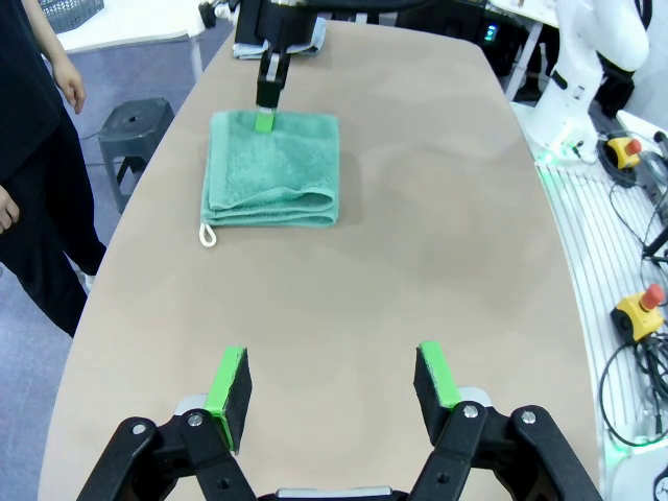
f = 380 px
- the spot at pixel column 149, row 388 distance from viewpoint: 0.332 m
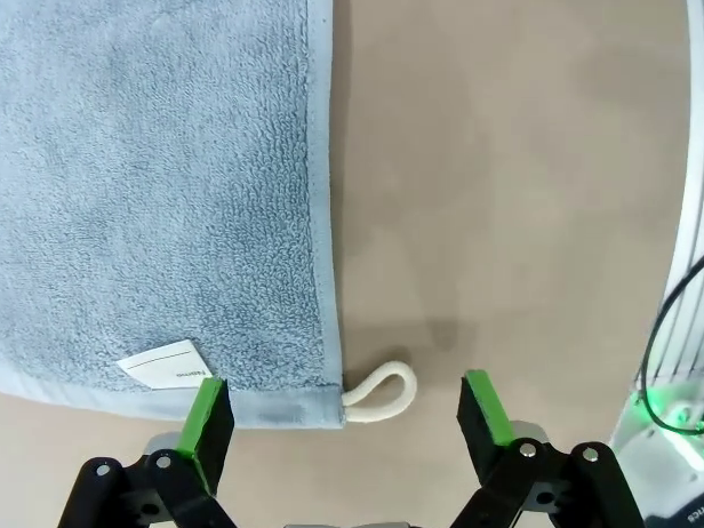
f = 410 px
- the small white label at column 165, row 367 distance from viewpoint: 0.160 m
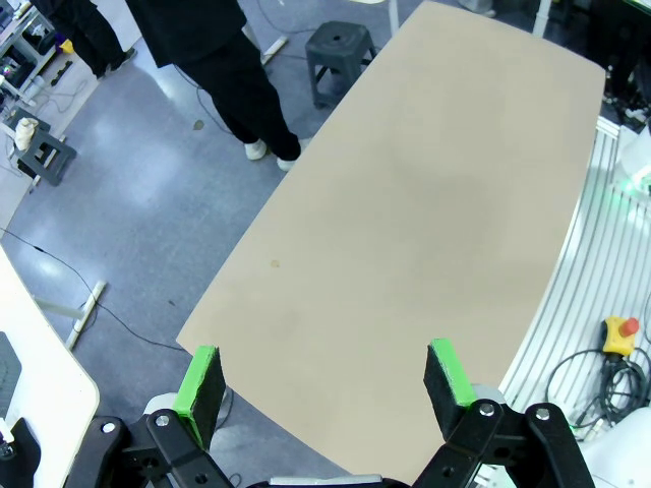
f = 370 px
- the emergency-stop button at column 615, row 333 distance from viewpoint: 0.615 m
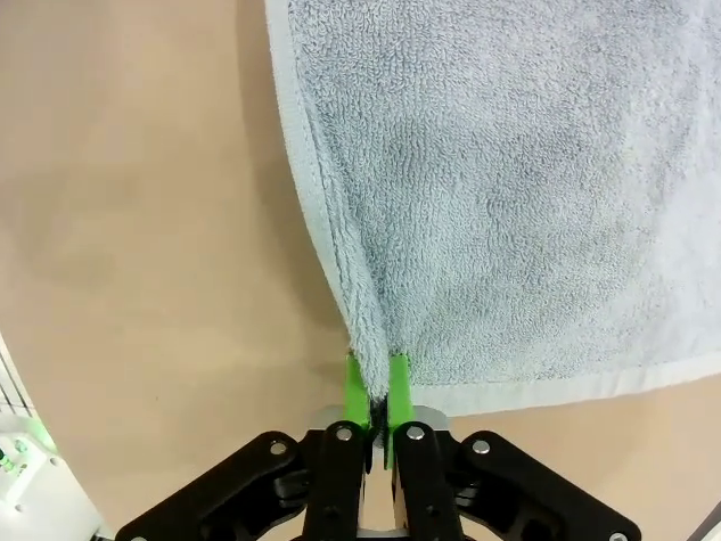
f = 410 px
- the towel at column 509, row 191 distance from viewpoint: 0.123 m
